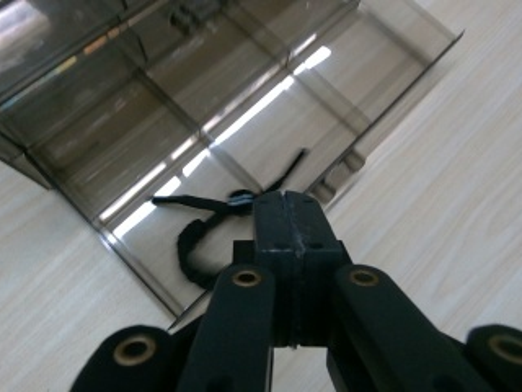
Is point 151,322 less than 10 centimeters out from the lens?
no

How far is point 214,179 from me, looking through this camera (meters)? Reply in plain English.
Looking through the camera, point 214,179 is about 0.204 meters away.

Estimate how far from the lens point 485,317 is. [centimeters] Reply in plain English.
In camera coordinates, point 485,317 has a depth of 19.3 centimeters.

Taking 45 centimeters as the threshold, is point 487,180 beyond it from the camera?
no

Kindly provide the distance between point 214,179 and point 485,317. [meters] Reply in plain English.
Going straight from point 214,179 to point 485,317 covers 0.167 meters.

